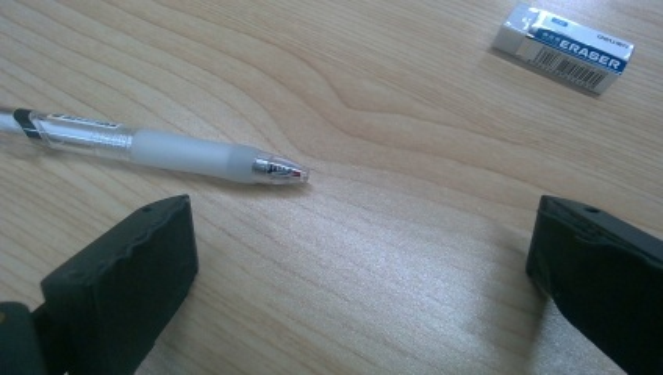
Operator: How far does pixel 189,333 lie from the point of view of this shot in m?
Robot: 0.089
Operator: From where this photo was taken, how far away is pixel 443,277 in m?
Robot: 0.096
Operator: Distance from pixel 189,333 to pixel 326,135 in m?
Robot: 0.072
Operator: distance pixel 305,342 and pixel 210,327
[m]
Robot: 0.026
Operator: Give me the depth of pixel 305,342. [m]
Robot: 0.088
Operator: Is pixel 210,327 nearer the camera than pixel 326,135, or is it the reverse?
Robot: pixel 210,327
